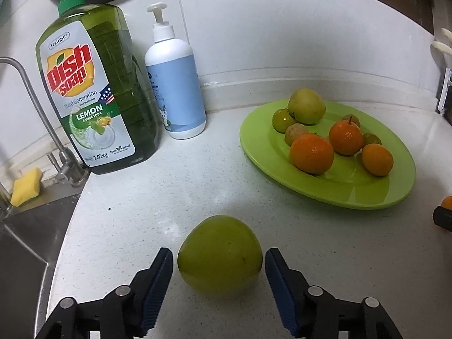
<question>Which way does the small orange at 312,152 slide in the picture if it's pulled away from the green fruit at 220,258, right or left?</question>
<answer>right</answer>
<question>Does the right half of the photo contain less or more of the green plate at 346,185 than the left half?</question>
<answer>more</answer>
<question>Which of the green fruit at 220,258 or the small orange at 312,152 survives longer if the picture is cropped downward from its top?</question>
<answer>the green fruit</answer>
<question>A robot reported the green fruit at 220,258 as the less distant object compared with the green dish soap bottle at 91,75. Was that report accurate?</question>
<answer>yes</answer>
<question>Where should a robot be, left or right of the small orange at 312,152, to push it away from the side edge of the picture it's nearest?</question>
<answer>right</answer>
